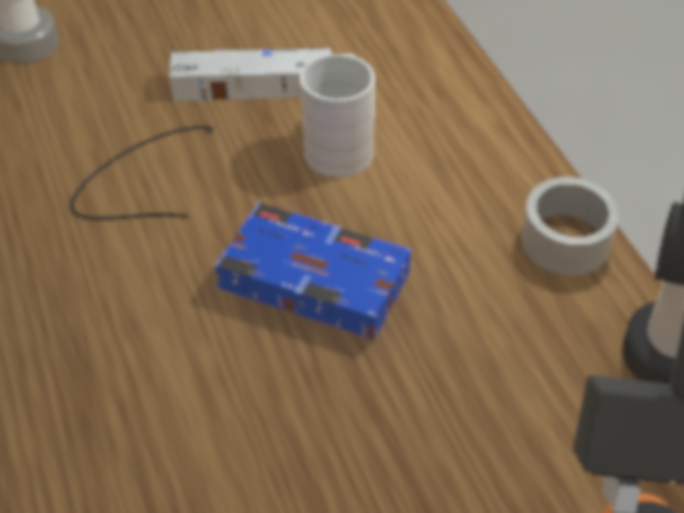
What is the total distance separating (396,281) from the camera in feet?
3.275

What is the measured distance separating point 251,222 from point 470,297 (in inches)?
9.03

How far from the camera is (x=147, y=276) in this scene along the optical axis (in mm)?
1047

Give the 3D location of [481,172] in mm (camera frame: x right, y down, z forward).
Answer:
(155, -93, 1138)

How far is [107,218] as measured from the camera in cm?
109.5

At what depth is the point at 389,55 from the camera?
4.182 feet

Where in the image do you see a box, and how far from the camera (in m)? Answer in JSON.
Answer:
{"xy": [238, 73], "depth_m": 1.193}

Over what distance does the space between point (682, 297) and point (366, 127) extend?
396 mm

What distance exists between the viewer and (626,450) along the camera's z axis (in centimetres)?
61.5

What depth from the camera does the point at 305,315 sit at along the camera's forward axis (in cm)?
100.7

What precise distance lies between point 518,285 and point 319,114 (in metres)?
0.270

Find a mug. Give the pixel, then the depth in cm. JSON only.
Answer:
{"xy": [337, 123], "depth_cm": 107.7}

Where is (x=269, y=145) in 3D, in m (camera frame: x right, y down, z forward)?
(-0.079, -0.123, 1.169)

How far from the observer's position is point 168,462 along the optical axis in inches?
35.89

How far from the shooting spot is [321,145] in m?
1.107
